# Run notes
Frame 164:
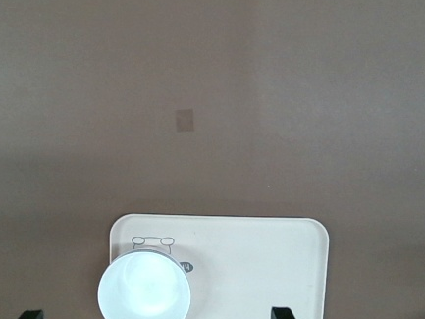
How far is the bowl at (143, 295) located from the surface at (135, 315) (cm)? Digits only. 2.9
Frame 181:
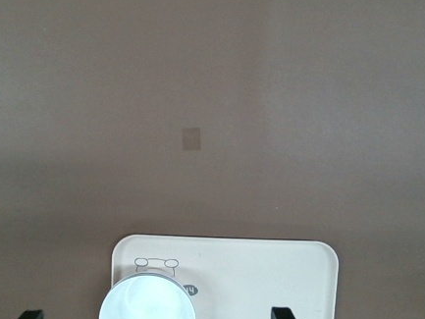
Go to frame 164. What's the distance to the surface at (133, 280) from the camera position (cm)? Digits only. 51.3
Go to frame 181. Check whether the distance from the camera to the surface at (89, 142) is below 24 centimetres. No.
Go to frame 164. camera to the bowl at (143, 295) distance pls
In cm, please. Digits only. 51.6
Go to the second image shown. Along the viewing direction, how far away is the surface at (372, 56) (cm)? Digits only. 51.8
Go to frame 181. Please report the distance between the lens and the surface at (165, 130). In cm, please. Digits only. 50.0
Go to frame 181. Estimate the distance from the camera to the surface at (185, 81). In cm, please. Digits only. 49.8
